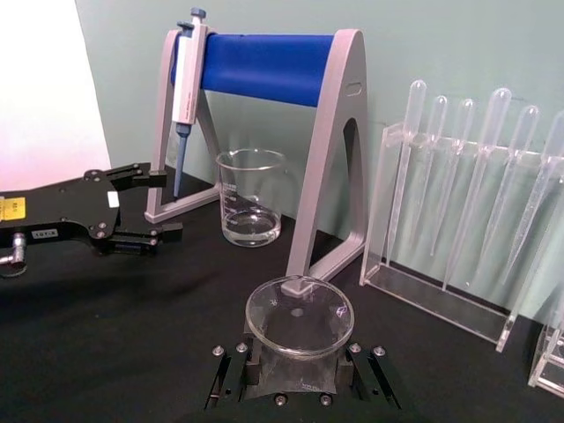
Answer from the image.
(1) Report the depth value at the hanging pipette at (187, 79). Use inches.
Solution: Roughly 16.8 inches.
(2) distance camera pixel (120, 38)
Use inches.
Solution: Roughly 29.7 inches.
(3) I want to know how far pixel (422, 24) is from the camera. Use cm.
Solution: Roughly 34.7 centimetres.
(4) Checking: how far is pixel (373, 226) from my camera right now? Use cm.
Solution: Roughly 37.8 centimetres.
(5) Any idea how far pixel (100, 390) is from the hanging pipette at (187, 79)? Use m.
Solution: Roughly 0.345 metres.
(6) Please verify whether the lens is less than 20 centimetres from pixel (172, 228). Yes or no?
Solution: No.
